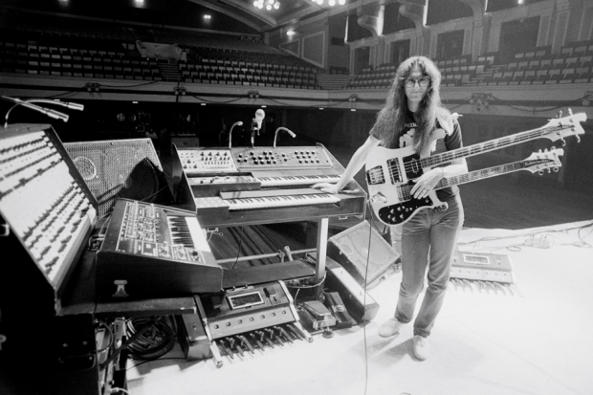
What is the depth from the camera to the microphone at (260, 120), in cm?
269.8
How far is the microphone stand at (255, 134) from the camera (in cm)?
289.8
